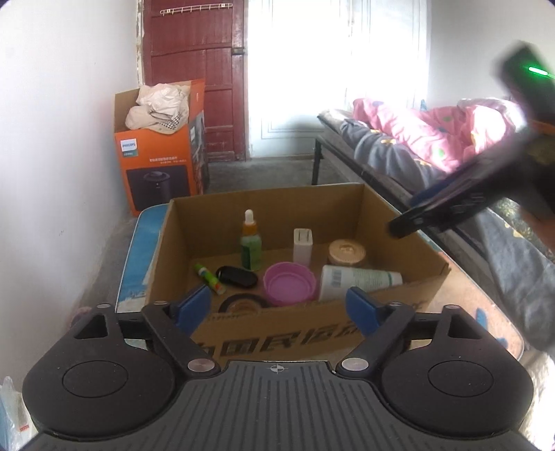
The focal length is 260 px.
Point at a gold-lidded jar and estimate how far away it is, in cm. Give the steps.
Pixel: (347, 252)
Opposite edges: (327, 251), (366, 253)
Size in pixels = sqrt((366 - 327)^2 + (253 - 251)^2) = 39 px
True size ≈ 5.6 cm
Distance from the camera = focal length * true size / size in pixels = 260 * 5.6 / 39 = 37.3 cm
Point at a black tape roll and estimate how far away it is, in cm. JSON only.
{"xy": [245, 304], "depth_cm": 31.8}
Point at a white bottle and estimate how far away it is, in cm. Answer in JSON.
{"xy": [357, 279], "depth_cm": 30.0}
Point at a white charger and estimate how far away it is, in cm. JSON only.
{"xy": [302, 245], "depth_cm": 36.5}
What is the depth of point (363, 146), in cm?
85.0
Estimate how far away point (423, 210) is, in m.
0.17
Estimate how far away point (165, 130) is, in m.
1.08
